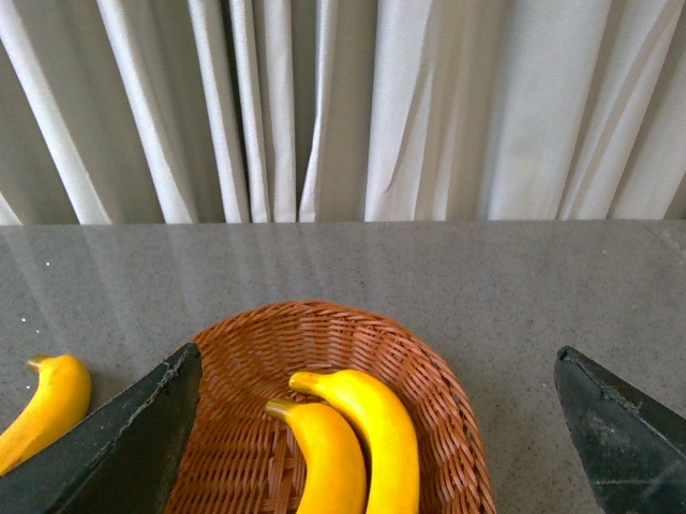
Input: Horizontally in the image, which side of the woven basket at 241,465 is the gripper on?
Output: right
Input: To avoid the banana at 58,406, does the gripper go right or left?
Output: right
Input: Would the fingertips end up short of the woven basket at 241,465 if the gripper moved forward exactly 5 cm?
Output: yes
